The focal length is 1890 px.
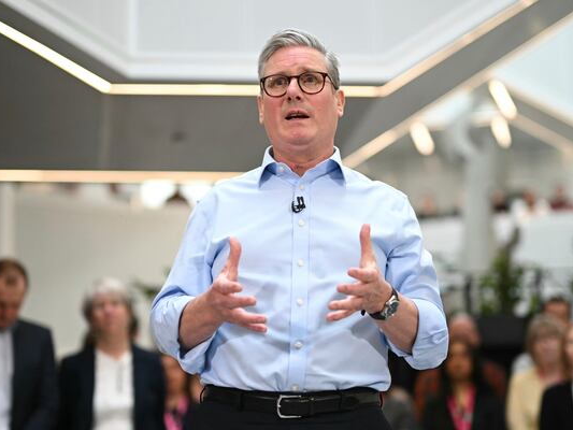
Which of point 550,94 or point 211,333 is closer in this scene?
point 211,333

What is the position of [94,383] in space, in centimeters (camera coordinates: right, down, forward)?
(-91, 80, 897)

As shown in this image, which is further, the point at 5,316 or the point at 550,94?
the point at 550,94

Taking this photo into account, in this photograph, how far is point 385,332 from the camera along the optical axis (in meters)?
4.09

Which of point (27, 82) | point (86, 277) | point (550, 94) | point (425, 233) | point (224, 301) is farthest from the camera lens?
point (425, 233)

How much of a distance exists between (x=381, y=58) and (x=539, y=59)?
12.6 meters

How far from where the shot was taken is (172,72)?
26.7ft

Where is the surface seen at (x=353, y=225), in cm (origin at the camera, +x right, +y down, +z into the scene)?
(15, 2, 436)

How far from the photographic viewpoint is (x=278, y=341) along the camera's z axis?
4.22 m

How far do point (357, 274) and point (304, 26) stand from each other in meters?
4.13

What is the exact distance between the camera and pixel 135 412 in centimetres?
890

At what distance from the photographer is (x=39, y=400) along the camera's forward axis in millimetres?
8615

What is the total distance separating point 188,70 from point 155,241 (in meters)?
19.9

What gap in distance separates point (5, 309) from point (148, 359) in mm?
1092

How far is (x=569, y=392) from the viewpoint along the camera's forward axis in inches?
367

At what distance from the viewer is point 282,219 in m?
4.38

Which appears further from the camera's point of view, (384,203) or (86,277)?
(86,277)

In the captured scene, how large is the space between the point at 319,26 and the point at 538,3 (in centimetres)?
108

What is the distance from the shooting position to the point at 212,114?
8703 millimetres

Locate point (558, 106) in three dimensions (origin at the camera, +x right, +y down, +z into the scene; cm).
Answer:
(290, -115, 2025)

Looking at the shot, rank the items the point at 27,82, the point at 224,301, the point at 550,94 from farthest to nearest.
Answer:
the point at 550,94, the point at 27,82, the point at 224,301

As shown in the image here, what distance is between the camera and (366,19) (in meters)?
8.14

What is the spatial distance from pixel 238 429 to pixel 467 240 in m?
18.8
